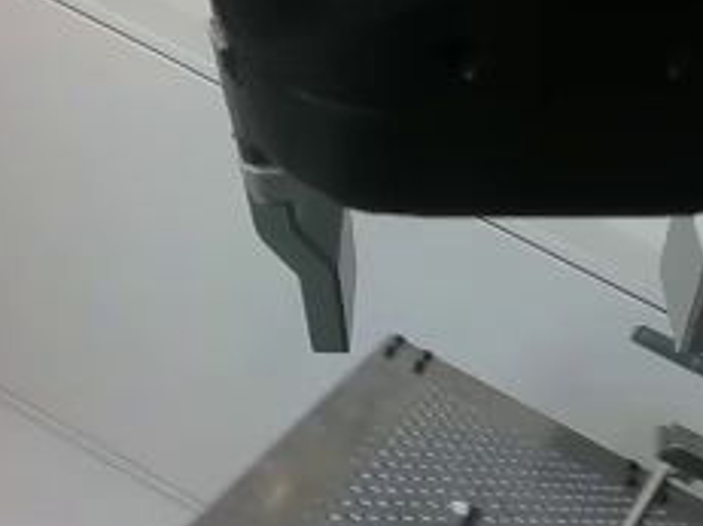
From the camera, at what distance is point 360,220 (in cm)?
135.9

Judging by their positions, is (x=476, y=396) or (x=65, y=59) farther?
(x=65, y=59)

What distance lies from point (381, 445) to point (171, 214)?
859mm

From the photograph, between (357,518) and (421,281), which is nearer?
(357,518)

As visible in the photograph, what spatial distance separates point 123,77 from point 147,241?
25.2cm

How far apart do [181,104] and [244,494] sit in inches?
36.93

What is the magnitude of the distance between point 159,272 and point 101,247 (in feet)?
0.343

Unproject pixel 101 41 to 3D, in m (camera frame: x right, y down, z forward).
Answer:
(-0.369, -0.331, 1.436)

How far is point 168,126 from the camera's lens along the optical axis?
4.703 ft

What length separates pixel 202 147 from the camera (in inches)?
56.03

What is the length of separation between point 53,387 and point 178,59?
0.610m

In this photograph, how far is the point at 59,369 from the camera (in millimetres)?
1611

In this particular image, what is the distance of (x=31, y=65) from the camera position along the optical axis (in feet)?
4.873

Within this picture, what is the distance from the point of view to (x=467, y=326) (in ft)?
4.394

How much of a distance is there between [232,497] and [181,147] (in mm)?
938

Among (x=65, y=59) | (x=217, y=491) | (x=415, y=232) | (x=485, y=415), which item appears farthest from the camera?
(x=217, y=491)

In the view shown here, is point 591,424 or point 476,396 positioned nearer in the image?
point 476,396

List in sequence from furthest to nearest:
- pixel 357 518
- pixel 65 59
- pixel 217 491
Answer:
pixel 217 491 > pixel 65 59 > pixel 357 518

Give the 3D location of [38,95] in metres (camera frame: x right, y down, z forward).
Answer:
(-0.480, -0.257, 1.495)

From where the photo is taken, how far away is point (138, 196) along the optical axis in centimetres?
148.0

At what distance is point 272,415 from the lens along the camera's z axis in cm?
149.3

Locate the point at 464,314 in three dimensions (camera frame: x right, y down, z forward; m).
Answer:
(0.164, 0.076, 1.337)

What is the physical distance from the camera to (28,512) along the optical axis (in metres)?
1.453
